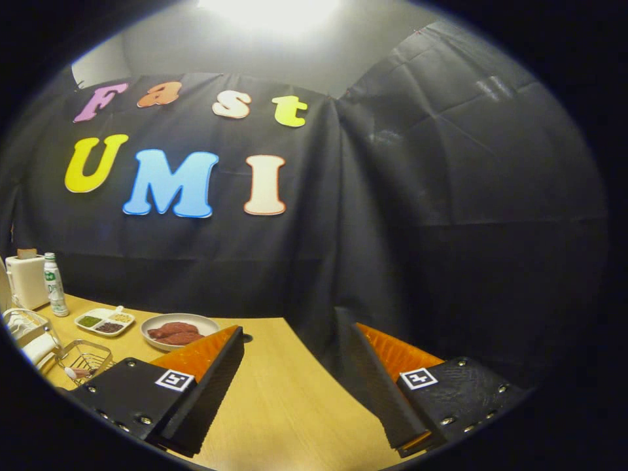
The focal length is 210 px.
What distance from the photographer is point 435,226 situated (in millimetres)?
539

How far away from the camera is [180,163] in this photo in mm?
679

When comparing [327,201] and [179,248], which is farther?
[327,201]

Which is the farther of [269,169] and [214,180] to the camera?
[269,169]

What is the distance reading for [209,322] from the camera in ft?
1.549

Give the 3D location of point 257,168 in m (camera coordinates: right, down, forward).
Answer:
(-0.232, -0.324, 0.836)

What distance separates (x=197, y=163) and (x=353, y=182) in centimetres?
64.7

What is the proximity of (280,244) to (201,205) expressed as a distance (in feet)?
1.177

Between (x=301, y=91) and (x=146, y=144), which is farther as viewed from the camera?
(x=301, y=91)

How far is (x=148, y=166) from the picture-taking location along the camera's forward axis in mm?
609

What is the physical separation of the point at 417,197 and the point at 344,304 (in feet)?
1.761

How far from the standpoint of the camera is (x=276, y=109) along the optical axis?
2.990 ft

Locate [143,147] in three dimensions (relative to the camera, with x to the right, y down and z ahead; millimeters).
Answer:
(-683, -429, 593)

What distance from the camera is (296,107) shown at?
967mm

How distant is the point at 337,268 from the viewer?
0.878 metres

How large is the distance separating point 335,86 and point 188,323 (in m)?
1.608

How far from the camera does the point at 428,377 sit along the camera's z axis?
0.199 ft
